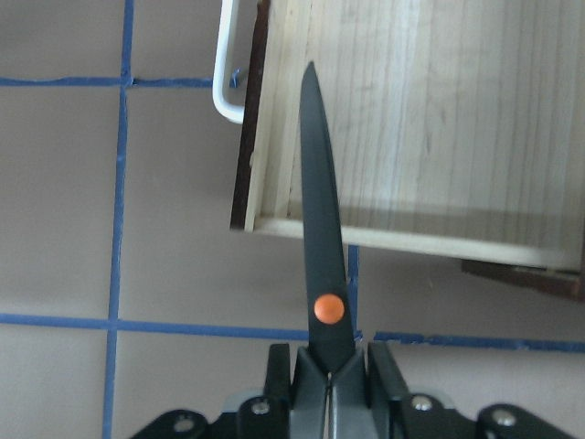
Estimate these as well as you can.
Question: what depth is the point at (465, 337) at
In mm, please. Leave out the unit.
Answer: 404

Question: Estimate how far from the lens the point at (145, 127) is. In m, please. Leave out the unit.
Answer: 0.429

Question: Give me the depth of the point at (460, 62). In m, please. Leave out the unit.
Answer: 0.293

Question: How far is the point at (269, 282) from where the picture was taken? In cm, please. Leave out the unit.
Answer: 41.9

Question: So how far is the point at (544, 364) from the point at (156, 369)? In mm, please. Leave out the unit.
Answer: 373

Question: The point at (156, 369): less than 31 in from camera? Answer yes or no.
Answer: yes

